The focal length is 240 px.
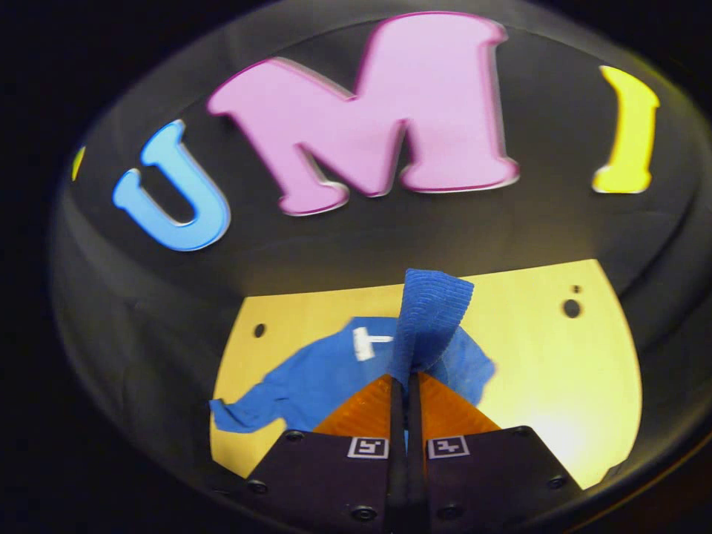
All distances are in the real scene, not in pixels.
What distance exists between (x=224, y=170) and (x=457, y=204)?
0.38 m

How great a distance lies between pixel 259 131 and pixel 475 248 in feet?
1.48

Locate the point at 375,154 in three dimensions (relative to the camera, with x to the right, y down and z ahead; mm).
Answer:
(19, -164, 273)

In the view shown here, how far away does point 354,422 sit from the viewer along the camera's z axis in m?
0.08

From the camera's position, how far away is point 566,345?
31.3 cm

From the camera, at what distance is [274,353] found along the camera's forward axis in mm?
596

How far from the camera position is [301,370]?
511 millimetres

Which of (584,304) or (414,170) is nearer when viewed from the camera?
(414,170)

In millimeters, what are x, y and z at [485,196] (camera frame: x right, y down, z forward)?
(194, -126, 311)

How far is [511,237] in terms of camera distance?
0.39 metres

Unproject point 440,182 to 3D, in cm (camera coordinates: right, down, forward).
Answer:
(11.4, -13.8, 29.9)

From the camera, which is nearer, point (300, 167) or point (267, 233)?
point (300, 167)

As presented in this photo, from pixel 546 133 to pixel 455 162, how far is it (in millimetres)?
143

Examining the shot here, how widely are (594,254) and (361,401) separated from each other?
695mm

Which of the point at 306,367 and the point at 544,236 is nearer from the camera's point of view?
the point at 544,236

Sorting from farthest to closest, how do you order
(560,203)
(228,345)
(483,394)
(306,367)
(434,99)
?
(228,345)
(306,367)
(483,394)
(560,203)
(434,99)

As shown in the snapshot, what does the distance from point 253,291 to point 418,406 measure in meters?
0.72

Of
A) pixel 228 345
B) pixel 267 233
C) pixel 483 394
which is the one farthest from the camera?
pixel 228 345

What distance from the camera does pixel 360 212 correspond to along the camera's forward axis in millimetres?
379

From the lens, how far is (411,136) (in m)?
0.24

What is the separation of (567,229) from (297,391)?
717 millimetres

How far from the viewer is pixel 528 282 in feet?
1.51

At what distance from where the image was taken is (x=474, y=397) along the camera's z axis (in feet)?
1.10
